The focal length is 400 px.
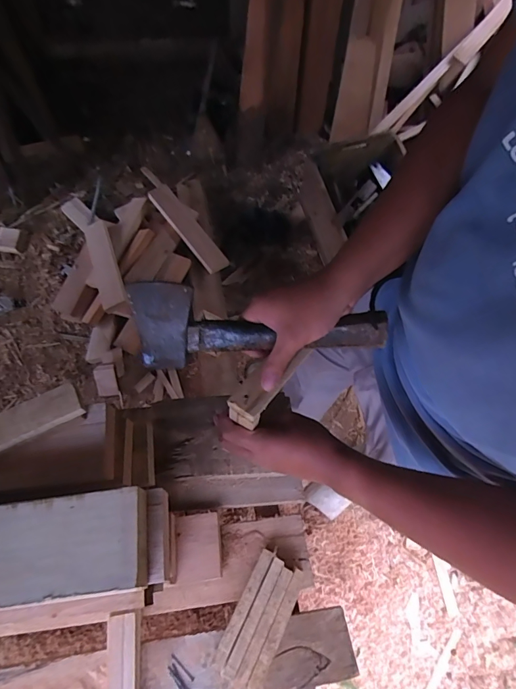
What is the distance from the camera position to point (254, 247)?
5.106 ft

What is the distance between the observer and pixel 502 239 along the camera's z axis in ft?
0.90

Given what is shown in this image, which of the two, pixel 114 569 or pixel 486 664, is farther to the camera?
pixel 486 664

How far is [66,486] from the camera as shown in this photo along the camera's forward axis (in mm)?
402

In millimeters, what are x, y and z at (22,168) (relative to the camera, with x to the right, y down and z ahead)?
(-1002, -743, 1720)

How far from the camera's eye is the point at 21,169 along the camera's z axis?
171.7 centimetres

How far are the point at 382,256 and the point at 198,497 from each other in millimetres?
396

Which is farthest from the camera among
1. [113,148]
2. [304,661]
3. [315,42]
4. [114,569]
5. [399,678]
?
[113,148]

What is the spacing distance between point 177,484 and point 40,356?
3.524 feet

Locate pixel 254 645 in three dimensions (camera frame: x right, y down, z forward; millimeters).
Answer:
(-4, 358, 454)

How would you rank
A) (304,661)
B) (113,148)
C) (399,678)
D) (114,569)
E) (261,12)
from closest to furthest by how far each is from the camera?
(114,569)
(304,661)
(399,678)
(261,12)
(113,148)

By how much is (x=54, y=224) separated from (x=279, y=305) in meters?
1.55

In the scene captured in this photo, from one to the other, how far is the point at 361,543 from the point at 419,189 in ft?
3.81

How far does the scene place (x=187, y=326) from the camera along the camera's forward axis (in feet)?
1.46

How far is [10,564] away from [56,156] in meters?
1.88

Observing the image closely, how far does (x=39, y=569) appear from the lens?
31.2 centimetres

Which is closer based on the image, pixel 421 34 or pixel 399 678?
pixel 399 678

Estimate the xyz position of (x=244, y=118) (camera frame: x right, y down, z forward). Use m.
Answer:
(-0.052, -0.876, 1.592)

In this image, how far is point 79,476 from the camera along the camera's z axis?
0.40 meters

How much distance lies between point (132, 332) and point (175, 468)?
0.89 m

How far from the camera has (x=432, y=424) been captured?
46.1 centimetres

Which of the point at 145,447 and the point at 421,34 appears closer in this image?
the point at 145,447

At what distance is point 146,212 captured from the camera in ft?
5.11
